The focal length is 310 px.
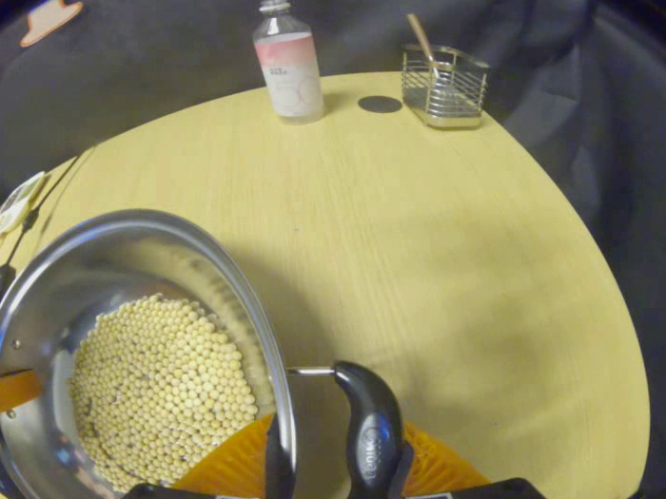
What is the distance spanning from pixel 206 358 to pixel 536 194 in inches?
12.89

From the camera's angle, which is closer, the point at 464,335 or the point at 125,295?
the point at 464,335

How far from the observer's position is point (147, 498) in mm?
44

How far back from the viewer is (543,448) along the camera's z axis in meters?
0.121

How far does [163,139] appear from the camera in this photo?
0.366 m

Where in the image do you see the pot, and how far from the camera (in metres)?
(95, 265), 0.178 metres

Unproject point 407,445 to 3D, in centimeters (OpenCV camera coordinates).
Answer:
(3.0, 8.5, 9.3)

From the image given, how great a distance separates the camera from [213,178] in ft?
0.953

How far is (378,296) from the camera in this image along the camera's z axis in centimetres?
19.8

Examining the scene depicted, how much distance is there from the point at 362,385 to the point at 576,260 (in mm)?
228

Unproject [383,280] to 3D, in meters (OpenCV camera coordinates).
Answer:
(0.035, 0.024, 0.205)

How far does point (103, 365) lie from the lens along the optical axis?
17.7 cm

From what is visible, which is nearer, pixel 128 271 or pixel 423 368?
pixel 423 368

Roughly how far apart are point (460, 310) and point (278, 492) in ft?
0.543

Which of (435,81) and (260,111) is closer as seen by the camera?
(435,81)

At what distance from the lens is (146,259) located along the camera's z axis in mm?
180

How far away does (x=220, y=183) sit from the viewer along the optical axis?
28.3cm

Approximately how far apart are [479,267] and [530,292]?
0.151ft
